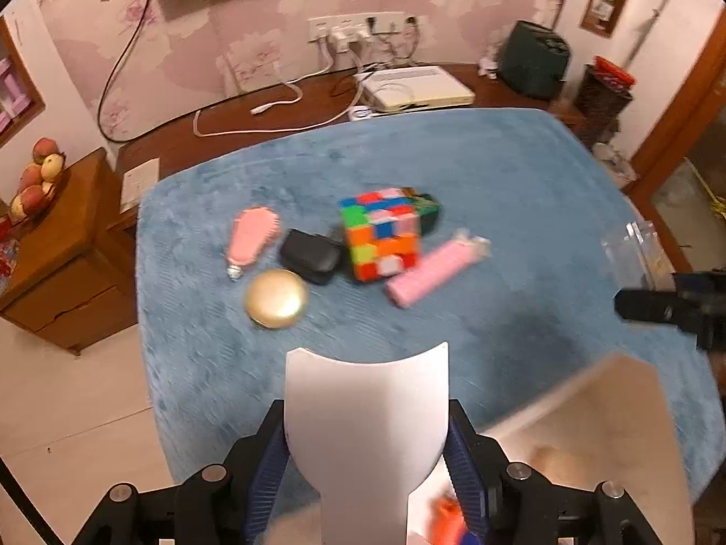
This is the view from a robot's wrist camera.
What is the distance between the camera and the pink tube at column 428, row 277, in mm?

286 millimeters

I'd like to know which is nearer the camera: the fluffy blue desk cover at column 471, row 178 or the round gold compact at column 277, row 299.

the round gold compact

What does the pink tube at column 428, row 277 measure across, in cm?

3.0 centimeters

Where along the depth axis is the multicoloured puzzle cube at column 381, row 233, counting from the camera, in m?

0.254 meters

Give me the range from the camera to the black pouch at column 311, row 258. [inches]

11.2 inches

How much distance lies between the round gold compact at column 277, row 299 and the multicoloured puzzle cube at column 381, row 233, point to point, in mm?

102 millimeters

